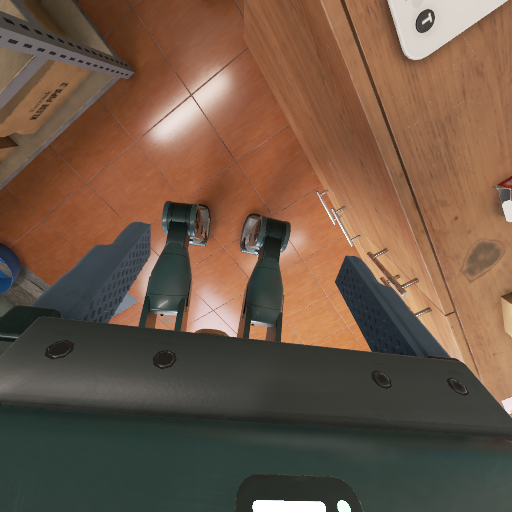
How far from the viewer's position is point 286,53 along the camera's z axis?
49.1 cm

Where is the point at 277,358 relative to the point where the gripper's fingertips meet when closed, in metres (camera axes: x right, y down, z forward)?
(0.009, 0.025, -0.091)

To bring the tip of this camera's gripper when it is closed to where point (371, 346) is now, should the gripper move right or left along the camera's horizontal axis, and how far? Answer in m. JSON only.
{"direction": "right", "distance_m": 0.055}

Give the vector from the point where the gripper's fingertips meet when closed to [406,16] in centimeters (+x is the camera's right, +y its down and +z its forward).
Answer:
(15.2, -23.6, 10.6)

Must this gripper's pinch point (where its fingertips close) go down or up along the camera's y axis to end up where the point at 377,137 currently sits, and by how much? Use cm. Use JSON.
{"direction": "up", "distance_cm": 14.9}

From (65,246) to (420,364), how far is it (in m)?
1.584

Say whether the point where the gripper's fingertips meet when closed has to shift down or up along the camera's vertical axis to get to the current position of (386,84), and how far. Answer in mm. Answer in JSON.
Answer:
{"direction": "up", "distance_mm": 196}

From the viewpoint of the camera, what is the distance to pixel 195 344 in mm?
61

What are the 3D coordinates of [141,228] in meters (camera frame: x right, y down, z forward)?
(-0.058, -0.014, 0.133)

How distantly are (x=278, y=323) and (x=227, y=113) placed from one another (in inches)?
33.31

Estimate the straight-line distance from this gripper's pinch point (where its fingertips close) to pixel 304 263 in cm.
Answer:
129.2

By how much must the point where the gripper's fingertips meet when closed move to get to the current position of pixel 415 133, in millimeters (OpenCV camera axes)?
(203, -153, 176)

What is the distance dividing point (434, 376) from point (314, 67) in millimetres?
452

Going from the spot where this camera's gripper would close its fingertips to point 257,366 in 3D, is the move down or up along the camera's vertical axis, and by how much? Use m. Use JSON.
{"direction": "down", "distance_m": 0.025}

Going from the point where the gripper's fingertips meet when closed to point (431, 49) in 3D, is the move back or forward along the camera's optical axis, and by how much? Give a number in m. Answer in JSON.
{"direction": "forward", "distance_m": 0.120}

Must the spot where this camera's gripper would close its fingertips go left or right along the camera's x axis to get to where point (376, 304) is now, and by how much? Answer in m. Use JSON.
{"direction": "right", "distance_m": 0.058}

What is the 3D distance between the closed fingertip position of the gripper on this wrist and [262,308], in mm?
572

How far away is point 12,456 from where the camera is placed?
0.037m

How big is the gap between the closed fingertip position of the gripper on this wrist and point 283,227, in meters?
0.670

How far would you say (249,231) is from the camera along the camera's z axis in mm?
1238
